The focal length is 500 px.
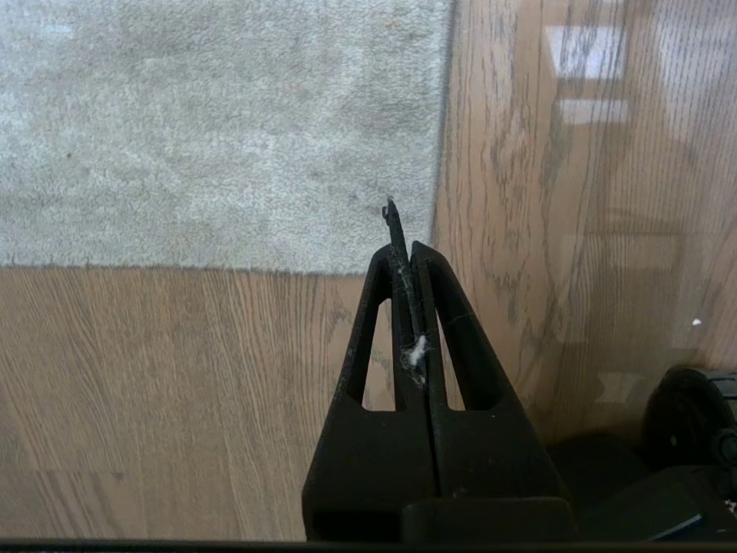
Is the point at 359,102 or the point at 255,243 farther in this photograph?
the point at 255,243

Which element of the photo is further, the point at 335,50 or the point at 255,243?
the point at 255,243

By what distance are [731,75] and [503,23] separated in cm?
20.2

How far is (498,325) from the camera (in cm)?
52.8

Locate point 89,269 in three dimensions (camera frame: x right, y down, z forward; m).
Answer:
(-0.289, -0.006, 0.510)

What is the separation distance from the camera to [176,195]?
468 millimetres

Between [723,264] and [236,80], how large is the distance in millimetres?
496

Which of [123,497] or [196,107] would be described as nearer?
[196,107]

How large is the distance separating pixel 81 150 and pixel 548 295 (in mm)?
472

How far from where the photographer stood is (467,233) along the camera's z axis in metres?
0.489

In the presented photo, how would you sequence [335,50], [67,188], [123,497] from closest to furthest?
[335,50] → [67,188] → [123,497]

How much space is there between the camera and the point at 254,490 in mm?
624

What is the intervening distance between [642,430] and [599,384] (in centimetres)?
8.1

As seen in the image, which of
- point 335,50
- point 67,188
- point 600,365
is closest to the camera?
point 335,50

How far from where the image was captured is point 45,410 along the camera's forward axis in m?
0.585

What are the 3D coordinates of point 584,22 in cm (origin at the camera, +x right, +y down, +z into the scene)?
(17.9, -21.0, 41.6)

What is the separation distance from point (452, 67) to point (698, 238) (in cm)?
29.1

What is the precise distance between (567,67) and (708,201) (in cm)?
19.0

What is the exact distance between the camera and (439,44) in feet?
1.350

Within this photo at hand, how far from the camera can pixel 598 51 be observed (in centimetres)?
42.3

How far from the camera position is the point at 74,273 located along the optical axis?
20.20 inches

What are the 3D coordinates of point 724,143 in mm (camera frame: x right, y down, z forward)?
(321, -120, 450)

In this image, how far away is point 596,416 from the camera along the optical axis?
1.868ft
